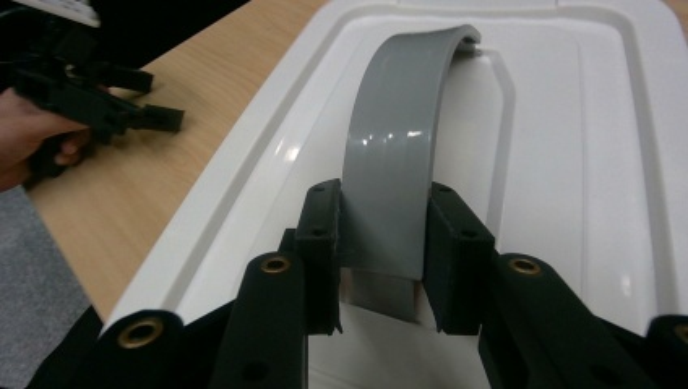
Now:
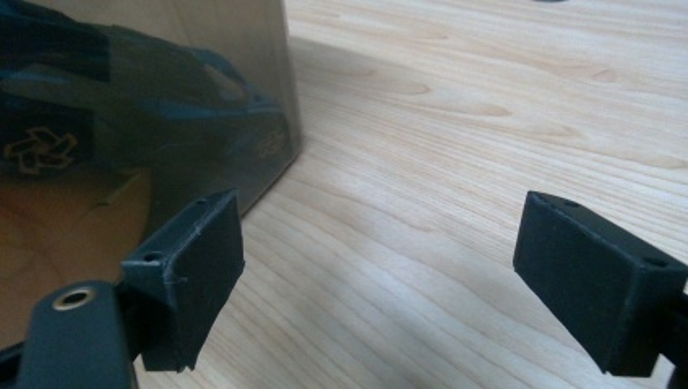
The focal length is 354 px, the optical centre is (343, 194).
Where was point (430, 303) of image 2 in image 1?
out of view
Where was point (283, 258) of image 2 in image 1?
hidden
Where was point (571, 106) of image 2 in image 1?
out of view
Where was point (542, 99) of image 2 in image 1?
out of view
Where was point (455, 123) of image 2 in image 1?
out of view
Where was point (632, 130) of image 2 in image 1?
out of view
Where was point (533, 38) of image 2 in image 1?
out of view
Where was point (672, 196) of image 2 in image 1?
out of view
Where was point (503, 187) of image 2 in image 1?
out of view
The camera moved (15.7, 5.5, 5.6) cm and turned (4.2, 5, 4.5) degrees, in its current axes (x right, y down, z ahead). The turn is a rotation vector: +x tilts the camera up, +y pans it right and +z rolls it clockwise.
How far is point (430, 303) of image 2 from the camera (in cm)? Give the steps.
In image 1: out of view, so can't triangulate
Depth ≈ 14.1 cm
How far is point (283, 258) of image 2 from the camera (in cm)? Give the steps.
In image 1: hidden, so can't triangulate
Depth ≈ 16.2 cm
